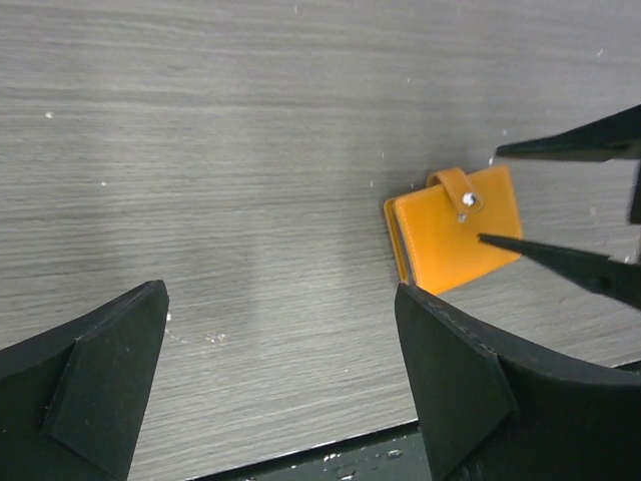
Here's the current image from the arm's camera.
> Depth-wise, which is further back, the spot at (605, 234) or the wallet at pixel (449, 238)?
the spot at (605, 234)
